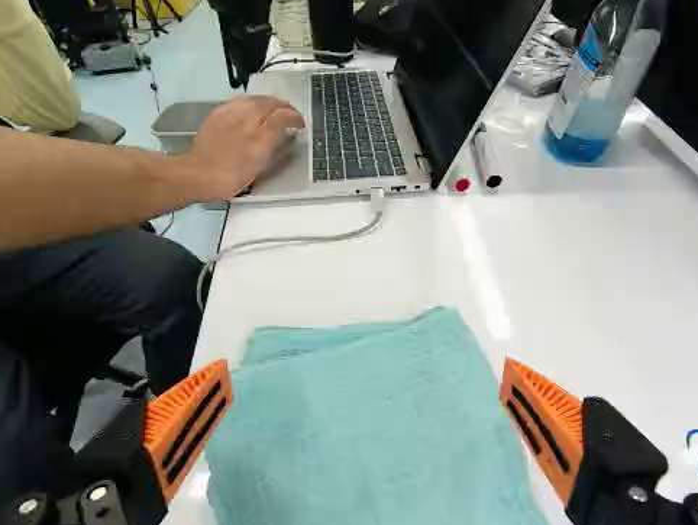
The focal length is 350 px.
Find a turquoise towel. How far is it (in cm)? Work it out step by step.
Position in the image: (371, 499)
Endpoints: (210, 467), (524, 467)
Size in pixels = 524 - 210 = 314 px
True size: about 18.3 cm
Depth = focal length * true size / size in pixels = 350 * 18.3 / 314 = 20.4 cm
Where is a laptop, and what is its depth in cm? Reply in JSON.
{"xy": [391, 132], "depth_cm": 43.3}
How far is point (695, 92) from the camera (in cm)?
33.4
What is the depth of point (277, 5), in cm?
54.8
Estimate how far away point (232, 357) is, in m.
0.259
